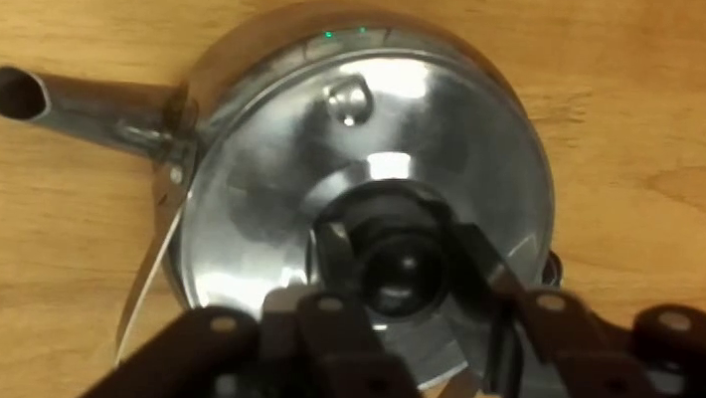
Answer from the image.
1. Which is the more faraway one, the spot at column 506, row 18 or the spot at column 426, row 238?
The spot at column 506, row 18 is farther.
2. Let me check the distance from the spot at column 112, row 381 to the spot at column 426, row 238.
The distance is about 8.2 cm.
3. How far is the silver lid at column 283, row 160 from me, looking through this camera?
The silver lid at column 283, row 160 sits about 16.8 cm away.
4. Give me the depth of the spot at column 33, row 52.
I'd estimate 22.0 cm.
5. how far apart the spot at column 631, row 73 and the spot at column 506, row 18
Looks like 5.7 cm.
